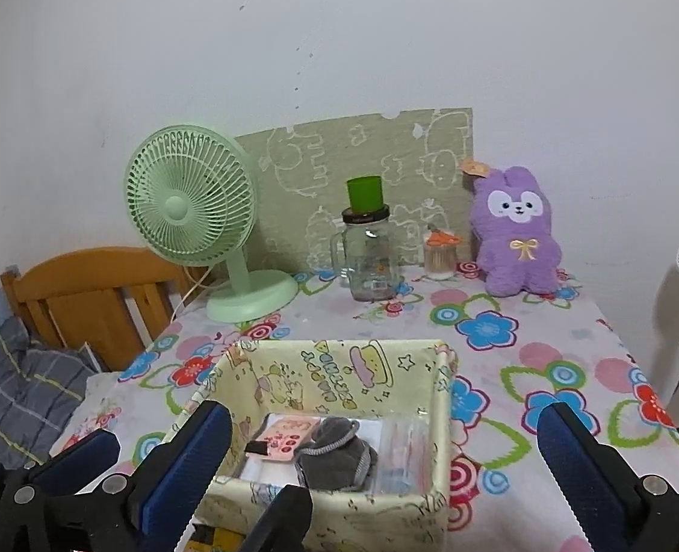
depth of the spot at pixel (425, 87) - 56cm.
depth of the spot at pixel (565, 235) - 60cm.
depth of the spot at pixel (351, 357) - 31cm.
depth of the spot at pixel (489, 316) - 48cm.
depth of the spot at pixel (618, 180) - 54cm.
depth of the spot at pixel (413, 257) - 69cm.
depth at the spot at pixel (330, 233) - 70cm.
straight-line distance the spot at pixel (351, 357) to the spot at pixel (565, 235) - 53cm.
